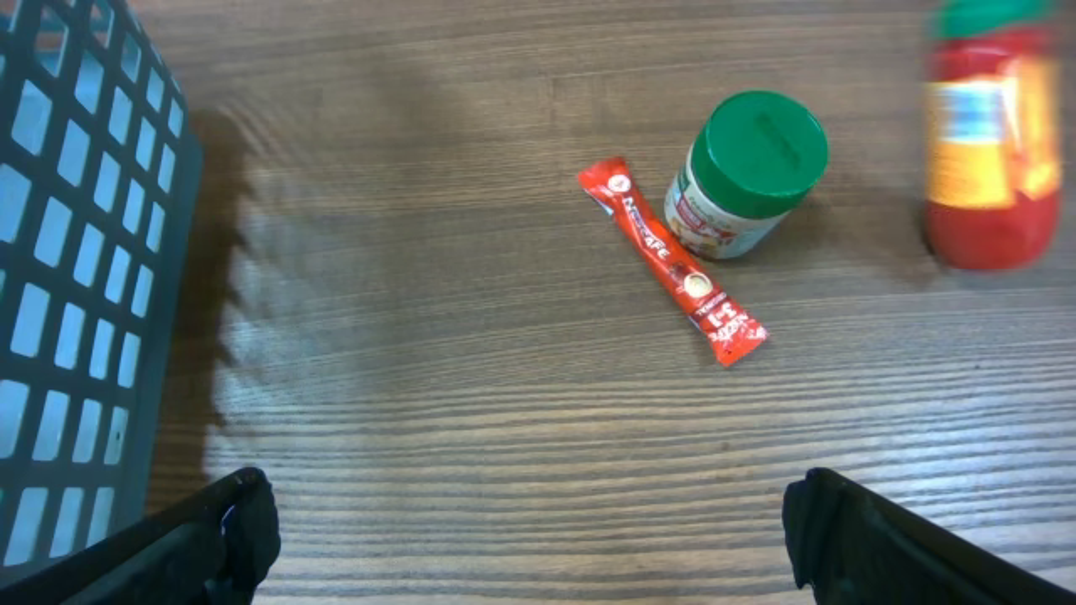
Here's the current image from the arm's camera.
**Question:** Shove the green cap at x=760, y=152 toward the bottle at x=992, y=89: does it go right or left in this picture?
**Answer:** right

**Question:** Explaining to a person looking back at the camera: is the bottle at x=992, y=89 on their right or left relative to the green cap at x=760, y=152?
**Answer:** left

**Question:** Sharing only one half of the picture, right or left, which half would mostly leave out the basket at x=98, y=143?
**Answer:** right

